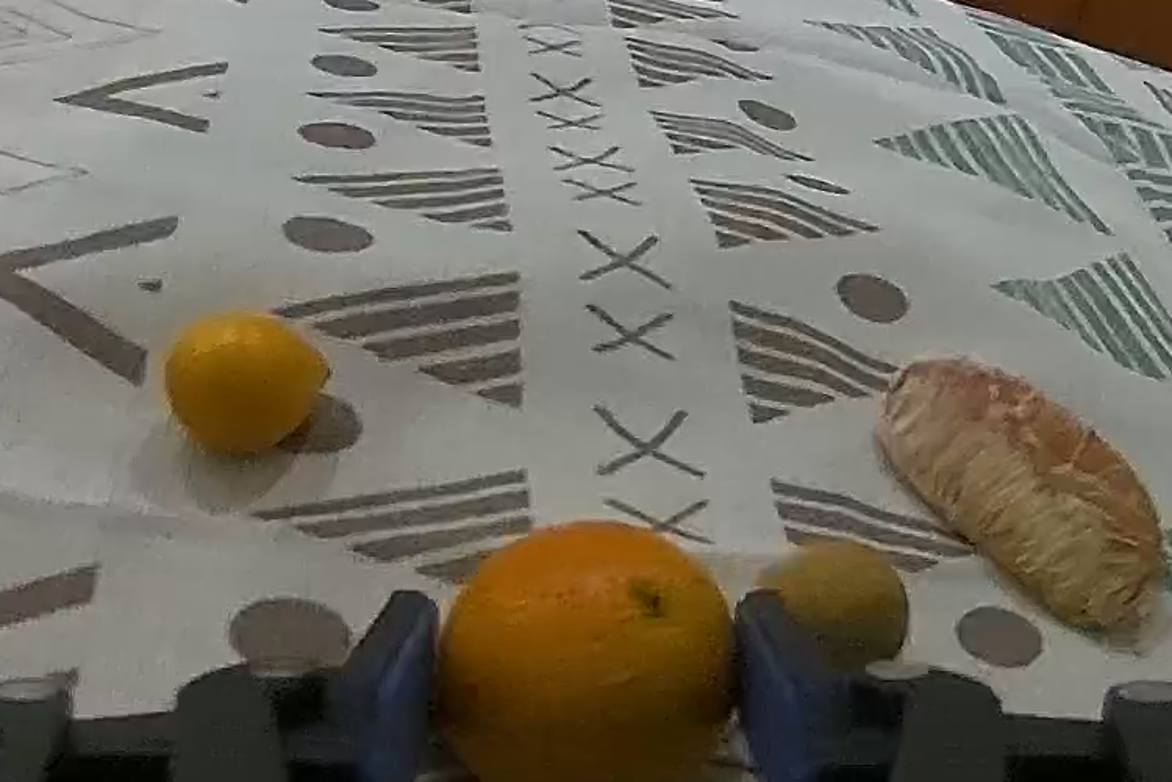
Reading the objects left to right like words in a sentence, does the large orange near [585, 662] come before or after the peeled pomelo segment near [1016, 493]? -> Before.
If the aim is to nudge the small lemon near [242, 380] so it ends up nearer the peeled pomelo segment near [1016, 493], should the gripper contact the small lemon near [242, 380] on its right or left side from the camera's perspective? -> Left.
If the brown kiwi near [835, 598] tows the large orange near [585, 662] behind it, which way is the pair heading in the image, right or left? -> Right.
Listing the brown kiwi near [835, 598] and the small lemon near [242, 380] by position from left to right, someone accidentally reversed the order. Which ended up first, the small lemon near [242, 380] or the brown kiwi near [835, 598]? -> The brown kiwi.
